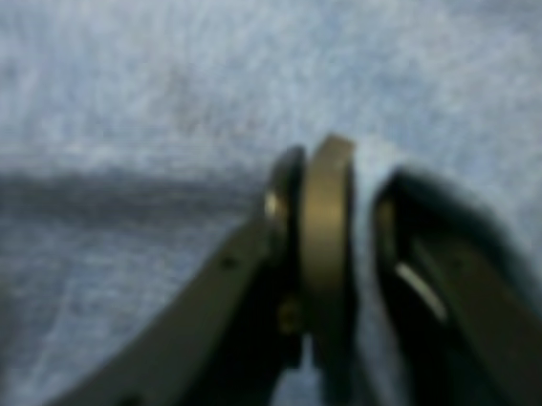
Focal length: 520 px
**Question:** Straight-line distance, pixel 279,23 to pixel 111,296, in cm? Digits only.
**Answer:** 10

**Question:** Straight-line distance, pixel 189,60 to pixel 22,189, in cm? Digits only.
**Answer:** 6

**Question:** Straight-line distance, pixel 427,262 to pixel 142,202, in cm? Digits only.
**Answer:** 9

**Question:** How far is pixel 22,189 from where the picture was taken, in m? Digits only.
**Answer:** 0.16

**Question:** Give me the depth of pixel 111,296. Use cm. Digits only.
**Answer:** 15

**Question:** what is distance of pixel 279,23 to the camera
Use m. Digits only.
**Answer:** 0.17

